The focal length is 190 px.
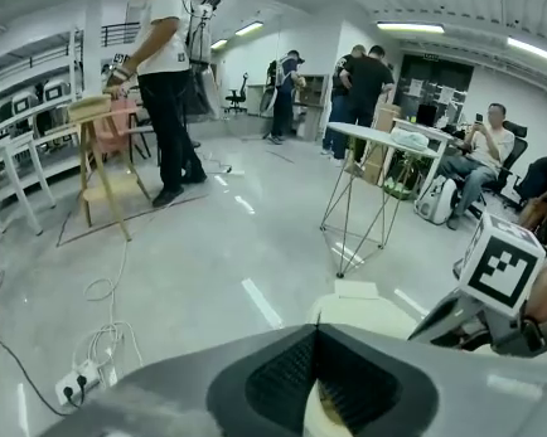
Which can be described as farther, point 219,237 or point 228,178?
point 228,178

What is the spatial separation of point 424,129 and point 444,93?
10.892ft

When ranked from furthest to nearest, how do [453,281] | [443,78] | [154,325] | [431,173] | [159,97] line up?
[443,78] > [431,173] > [159,97] > [453,281] > [154,325]

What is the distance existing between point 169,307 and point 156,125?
49.06 inches

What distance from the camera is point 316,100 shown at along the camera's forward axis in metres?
3.095

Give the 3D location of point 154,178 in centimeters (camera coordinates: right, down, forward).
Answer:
(-122.7, -41.3, 183.8)

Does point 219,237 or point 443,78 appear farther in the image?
point 443,78

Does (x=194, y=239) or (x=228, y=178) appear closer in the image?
(x=194, y=239)

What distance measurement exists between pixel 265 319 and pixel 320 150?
282.3cm

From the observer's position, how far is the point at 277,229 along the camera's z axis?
47.30 inches

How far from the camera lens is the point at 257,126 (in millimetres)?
3658

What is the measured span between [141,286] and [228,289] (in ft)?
1.424

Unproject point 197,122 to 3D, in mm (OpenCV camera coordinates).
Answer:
(-1371, -1667, 3134)

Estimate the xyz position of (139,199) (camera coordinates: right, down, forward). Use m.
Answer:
(-1.130, -0.162, 1.481)

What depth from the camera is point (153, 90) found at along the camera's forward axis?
1117 millimetres

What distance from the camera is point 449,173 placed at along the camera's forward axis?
1.297 meters

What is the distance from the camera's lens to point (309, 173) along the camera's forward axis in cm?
205.5

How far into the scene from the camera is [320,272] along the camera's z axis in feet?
3.013

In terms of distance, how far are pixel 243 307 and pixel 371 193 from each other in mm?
1631

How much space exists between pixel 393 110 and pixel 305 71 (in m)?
2.395

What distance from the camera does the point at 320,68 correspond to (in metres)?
2.829

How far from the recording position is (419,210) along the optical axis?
1375 mm

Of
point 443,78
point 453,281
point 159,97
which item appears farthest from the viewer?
point 443,78
